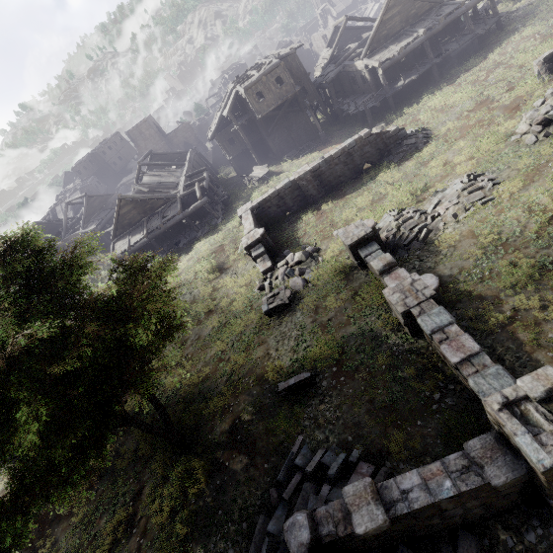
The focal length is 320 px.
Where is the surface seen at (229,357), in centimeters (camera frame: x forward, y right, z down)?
(1517, -225, 384)

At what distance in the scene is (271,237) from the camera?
900 inches

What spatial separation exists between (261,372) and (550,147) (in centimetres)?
1533

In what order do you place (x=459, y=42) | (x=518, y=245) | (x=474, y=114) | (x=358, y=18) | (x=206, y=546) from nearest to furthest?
(x=206, y=546), (x=518, y=245), (x=474, y=114), (x=459, y=42), (x=358, y=18)

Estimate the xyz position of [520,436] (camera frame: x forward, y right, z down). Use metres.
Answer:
(5.17, 3.83, 2.51)

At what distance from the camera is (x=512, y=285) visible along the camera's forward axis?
10.2 meters

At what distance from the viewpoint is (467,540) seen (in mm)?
6859

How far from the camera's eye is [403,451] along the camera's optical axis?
28.3ft

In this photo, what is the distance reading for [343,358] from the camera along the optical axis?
11.9 meters

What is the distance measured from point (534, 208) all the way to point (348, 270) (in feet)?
24.2

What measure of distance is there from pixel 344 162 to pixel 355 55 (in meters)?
18.3

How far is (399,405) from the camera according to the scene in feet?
31.7

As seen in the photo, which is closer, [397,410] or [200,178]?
[397,410]

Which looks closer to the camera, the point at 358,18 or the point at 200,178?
the point at 200,178

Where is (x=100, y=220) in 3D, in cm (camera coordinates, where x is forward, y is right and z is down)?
(4012, -2284, -727)

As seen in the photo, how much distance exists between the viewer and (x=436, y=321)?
940cm

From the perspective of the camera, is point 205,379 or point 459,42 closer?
point 205,379

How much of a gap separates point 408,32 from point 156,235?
97.3 feet

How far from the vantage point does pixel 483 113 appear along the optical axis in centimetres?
1913

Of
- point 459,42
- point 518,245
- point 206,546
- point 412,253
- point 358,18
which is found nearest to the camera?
point 206,546

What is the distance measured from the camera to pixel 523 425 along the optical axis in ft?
18.2

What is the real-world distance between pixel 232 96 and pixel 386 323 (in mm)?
30345

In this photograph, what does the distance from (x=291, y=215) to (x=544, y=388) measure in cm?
1968
